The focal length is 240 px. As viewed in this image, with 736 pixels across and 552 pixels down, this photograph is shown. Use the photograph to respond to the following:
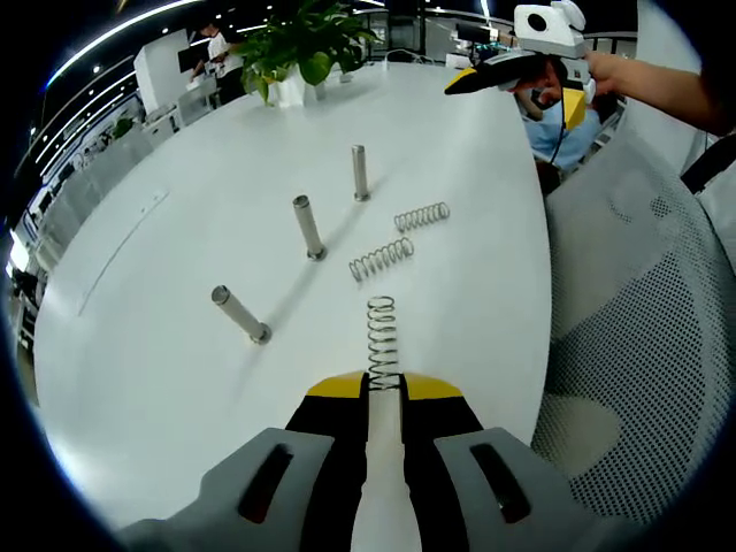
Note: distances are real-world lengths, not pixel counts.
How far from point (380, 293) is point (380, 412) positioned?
8.6 centimetres

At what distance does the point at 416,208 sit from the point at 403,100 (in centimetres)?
44.4

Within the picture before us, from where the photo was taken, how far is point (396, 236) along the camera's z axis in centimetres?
21.6

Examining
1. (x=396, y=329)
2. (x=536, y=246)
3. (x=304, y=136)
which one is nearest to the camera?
(x=396, y=329)

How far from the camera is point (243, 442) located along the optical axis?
112 millimetres

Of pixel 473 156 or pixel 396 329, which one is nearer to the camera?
pixel 396 329

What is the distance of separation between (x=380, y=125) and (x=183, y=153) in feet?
1.663

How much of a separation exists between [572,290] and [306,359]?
0.240m

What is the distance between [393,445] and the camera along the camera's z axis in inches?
4.63

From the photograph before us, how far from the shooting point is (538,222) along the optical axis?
230 millimetres

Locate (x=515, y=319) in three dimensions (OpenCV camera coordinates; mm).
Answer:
(107, 39, 164)

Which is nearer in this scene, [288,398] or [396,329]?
[288,398]

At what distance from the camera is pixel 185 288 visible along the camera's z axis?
18.5cm

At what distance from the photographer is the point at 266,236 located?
0.722ft

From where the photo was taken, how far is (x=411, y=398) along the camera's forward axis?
0.283ft

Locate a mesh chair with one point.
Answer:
(643,381)

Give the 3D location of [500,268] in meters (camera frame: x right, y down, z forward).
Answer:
(0.107, -0.001, 0.193)

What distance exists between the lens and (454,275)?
0.622 ft
